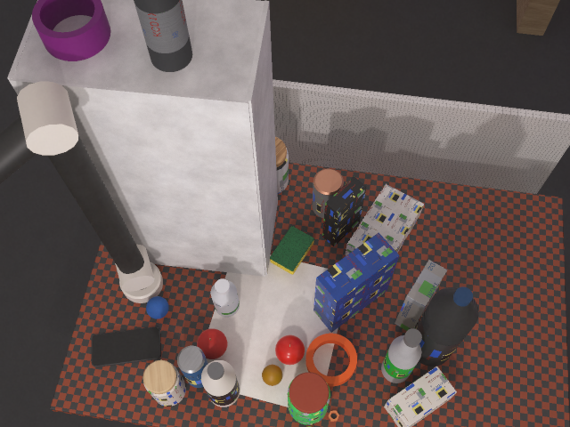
Report the point-to-point distance between the jar seen at [308, 398] and the spot at pixel [224, 101]. Round it.
about 2 feet
What's the camera's distance to the bottle seen at [402, 357]? Round it.
about 4 feet
What's the z-distance of the spot at pixel [332, 10] from the camera? Round it.
about 9 feet
What's the distance to the box seen at [419, 398] from the camera position? Round it.
about 4 feet
Is the jar seen at [308, 398] nearer to the camera than the spot at pixel [224, 101], or the other way round?
the spot at pixel [224, 101]
